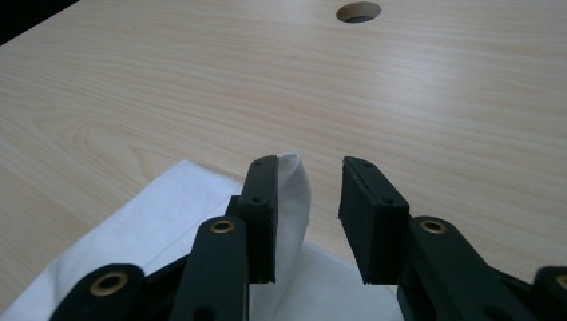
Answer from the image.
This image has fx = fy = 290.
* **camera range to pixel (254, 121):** 10.0 inches
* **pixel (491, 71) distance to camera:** 9.4 inches
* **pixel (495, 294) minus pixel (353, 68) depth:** -8.8 inches
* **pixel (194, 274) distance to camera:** 2.3 inches
